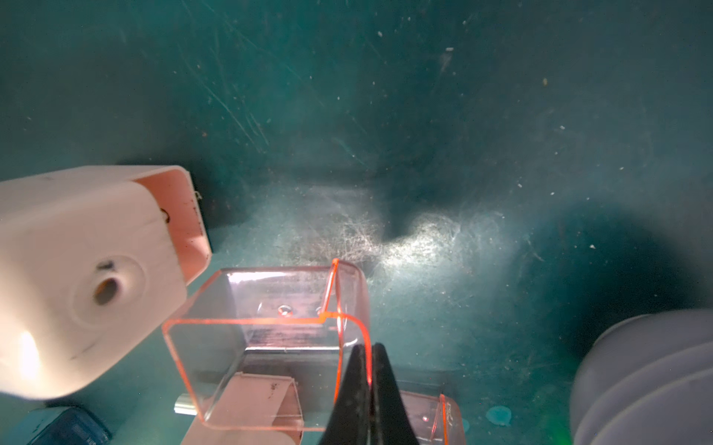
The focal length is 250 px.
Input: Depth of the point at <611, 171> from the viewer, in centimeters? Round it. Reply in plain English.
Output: Depth: 11 cm.
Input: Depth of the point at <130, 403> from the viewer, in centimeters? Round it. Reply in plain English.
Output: Depth: 22 cm.
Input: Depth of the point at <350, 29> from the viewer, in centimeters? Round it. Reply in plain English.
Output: Depth: 10 cm.
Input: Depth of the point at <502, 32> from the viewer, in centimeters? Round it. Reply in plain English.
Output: Depth: 9 cm.
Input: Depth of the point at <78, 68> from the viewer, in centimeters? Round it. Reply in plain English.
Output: Depth: 12 cm.
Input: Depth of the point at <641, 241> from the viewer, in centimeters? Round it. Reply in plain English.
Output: Depth: 11 cm.
